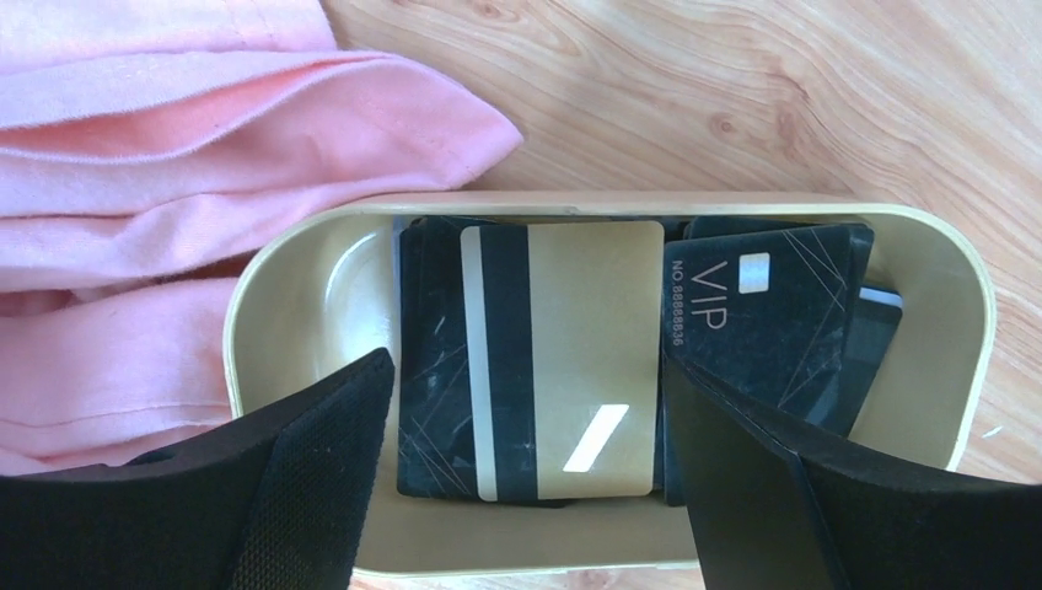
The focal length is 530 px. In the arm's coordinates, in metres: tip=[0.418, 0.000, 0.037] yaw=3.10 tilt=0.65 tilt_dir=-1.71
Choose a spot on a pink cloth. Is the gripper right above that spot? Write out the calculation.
Pink cloth: at (197, 125)
Spot straight below the gripper: (527, 363)
Offset right in the image ≈ -0.073 m
Offset up in the image ≈ 0.061 m
Image right, in the arm's axes = (cos(yaw), sin(yaw)) = (cos(3.10), sin(3.10)) = (-0.999, 0.042)
Image up, in the arm's axes = (-sin(yaw), cos(yaw)) = (-0.042, -0.999)
Move = offset right * image right + offset up * image up = -0.073 * (-0.999, 0.042) + 0.061 * (-0.042, -0.999) = (0.070, -0.064) m
New position = tip + move = (0.418, 0.000) + (0.070, -0.064) = (0.488, -0.064) m
Distance to move = sqrt(0.070^2 + (-0.064)^2) = 0.095 m
Lined up (within 0.02 m)? 0.095 >= 0.02, so no
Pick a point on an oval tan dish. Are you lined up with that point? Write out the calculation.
Oval tan dish: at (312, 310)
Spot straight below the gripper: (527, 363)
Offset right in the image ≈ -0.062 m
Offset up in the image ≈ 0.013 m
Image right, in the arm's axes = (cos(yaw), sin(yaw)) = (cos(3.10), sin(3.10)) = (-0.999, 0.042)
Image up, in the arm's axes = (-sin(yaw), cos(yaw)) = (-0.042, -0.999)
Move = offset right * image right + offset up * image up = -0.062 * (-0.999, 0.042) + 0.013 * (-0.042, -0.999) = (0.061, -0.016) m
New position = tip + move = (0.418, 0.000) + (0.061, -0.016) = (0.479, -0.016) m
Distance to move = sqrt(0.061^2 + (-0.016)^2) = 0.063 m
Lined up (within 0.02 m)? 0.063 >= 0.02, so no
